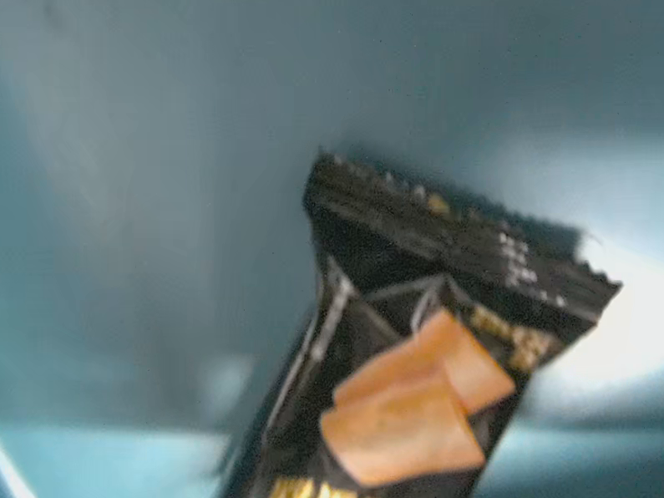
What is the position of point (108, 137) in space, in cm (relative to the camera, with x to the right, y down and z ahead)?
(-3.9, -1.8, 9.9)

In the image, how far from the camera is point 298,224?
10.2 cm

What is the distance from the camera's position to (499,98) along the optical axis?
0.091 meters

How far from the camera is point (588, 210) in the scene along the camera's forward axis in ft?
0.317

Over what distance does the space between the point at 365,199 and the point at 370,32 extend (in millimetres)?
26

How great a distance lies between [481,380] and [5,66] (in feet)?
0.317

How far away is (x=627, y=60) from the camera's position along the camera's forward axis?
0.087m

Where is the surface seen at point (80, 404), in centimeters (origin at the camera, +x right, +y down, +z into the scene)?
(-5.2, 3.0, 12.2)

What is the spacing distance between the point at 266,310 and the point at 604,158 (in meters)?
0.066

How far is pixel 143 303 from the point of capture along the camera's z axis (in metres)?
0.112

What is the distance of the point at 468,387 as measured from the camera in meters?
0.103

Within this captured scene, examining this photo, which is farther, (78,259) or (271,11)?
(78,259)

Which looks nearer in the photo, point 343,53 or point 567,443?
point 343,53

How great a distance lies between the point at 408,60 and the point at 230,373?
0.067m

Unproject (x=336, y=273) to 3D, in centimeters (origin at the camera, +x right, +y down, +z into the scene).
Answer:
(0.1, 0.4, 9.9)

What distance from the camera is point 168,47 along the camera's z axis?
9.3cm

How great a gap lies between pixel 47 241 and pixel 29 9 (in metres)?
0.039

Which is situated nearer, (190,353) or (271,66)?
(271,66)

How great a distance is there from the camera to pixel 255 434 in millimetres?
113

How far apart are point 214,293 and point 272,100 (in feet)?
0.121

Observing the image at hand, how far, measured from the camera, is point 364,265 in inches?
3.85
